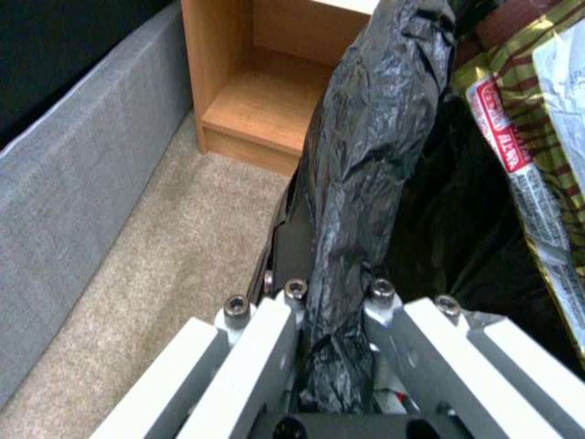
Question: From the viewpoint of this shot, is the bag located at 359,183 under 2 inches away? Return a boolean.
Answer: false

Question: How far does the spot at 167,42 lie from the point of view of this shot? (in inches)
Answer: about 23.4 inches

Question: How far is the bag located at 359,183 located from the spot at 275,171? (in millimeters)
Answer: about 568 millimeters

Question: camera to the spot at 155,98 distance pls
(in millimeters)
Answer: about 582 millimeters

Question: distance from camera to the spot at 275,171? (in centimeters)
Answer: about 65.7 centimeters

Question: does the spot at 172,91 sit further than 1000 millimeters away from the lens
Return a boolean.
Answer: false

